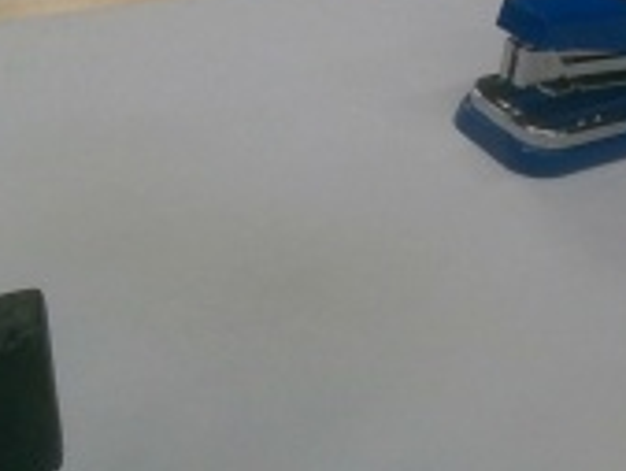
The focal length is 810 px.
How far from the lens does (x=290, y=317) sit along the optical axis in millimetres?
234

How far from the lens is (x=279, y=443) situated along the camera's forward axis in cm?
19.7

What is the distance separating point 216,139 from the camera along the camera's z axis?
12.34 inches

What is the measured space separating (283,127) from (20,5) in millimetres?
234

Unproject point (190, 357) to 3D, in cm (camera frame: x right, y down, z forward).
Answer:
(-3.3, 3.3, 21.9)

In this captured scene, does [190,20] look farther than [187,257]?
Yes

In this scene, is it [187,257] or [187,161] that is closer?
[187,257]

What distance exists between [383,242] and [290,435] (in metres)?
0.086

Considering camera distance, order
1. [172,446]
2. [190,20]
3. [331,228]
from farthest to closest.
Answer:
1. [190,20]
2. [331,228]
3. [172,446]

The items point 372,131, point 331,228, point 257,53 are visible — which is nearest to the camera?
point 331,228

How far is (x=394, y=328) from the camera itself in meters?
0.231

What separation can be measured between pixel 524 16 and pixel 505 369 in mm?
135

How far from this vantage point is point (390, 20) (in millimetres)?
418

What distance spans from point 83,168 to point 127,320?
0.278 feet

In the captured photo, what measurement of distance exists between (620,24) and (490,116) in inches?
2.27

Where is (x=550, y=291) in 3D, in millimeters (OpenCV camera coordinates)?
(74, 17, 248)

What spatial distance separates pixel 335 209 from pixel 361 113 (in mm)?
73

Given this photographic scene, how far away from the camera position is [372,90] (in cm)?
35.4

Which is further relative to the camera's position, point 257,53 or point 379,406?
point 257,53

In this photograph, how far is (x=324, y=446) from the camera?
7.72 inches

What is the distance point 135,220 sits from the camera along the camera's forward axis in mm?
270

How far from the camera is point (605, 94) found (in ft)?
1.036

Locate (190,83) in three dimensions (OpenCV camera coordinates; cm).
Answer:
(-5.2, -6.5, 35.0)
